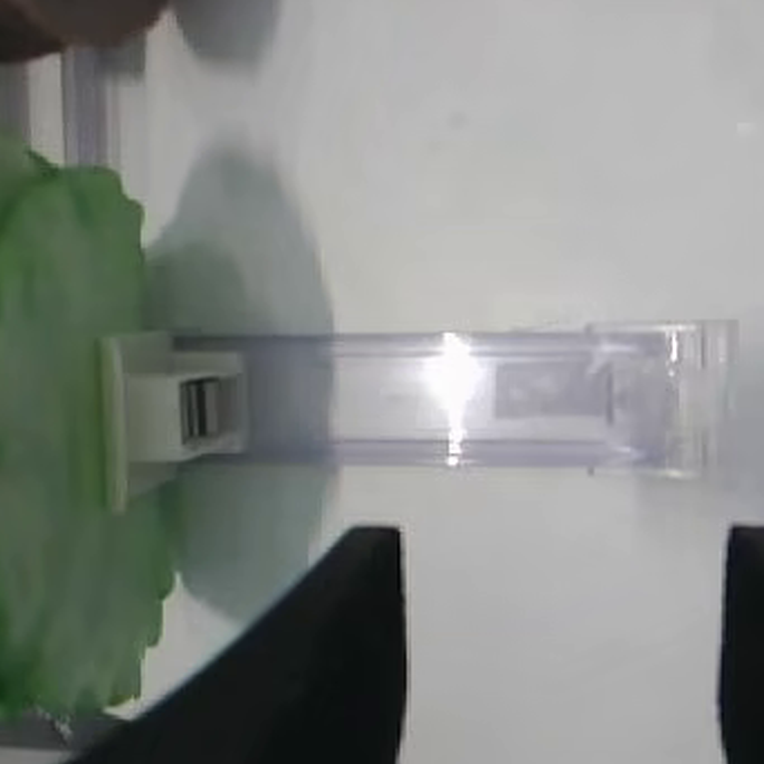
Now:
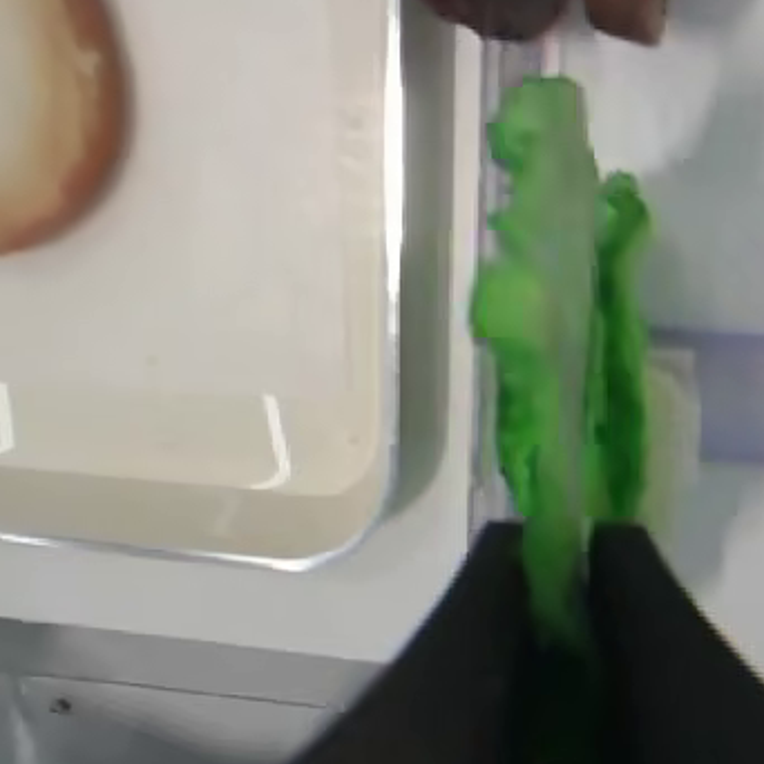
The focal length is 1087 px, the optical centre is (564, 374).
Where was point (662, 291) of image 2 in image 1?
[221, 302]
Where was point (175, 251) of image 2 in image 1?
out of view
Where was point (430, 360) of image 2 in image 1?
hidden
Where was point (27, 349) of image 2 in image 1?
out of view
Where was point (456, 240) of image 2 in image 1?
hidden
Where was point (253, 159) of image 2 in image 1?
out of view
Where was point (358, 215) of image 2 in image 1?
out of view
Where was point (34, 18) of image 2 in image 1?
out of view
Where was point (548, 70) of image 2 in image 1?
[103, 106]
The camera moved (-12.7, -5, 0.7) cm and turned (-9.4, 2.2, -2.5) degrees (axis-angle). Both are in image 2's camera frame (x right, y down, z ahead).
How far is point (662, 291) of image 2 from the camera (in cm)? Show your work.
Same point in image 1: (221, 302)
Lens distortion: small
With the camera's turn undone = (221, 302) rotated by (9.4, -2.2, 2.5) degrees = (172, 100)
Disparity in x = 172 - 662 = -490 px
Pixels from centre = 172 - 564 = -392 px
Depth = (focal length * move right - pixels from centre * move ahead) / disparity = (1087 * (-12.7) - (-392) * 0.7) / (-490) = (-13804.9 - (-274.4)) / (-490) = -13530.5 / (-490) = 27.6 cm
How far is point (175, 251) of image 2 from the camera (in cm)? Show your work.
Same point in image 1: out of view, so can't triangulate
Depth ≈ 28.7 cm
